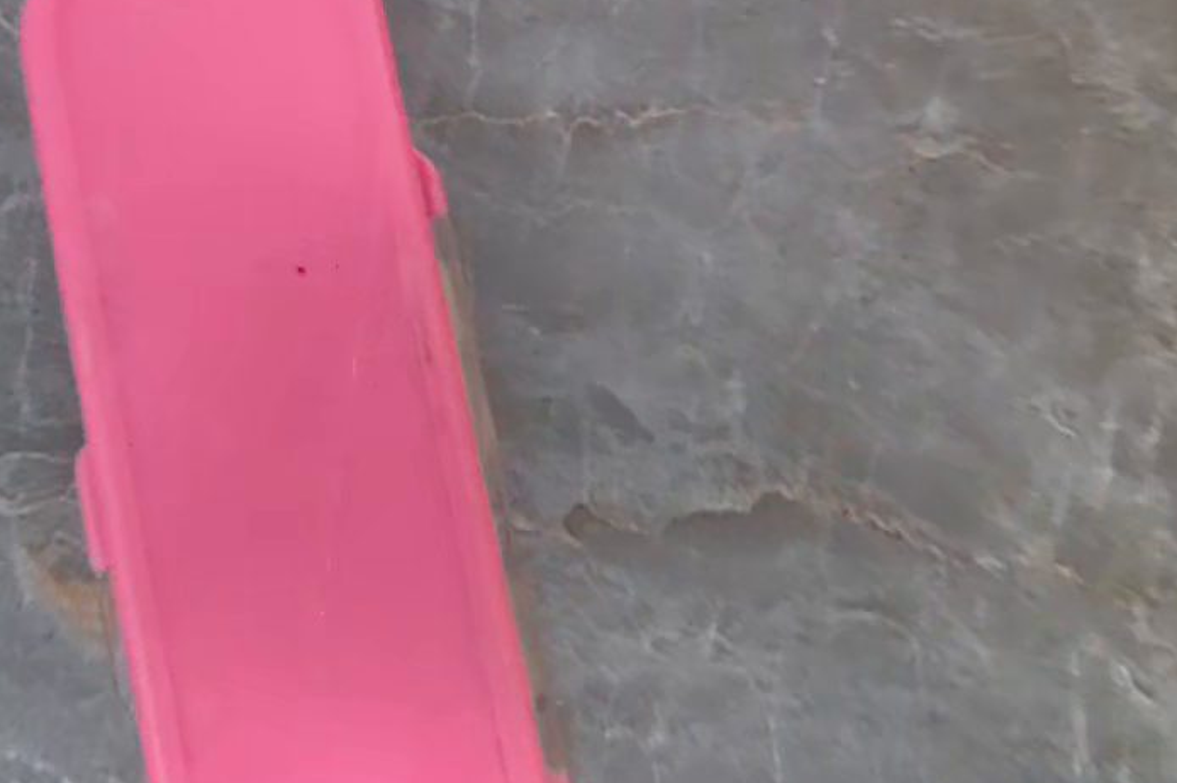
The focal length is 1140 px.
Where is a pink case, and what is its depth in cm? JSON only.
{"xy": [289, 519], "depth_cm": 14.1}
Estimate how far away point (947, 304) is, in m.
0.178
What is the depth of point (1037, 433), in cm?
17.8
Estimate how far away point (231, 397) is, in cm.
14.2
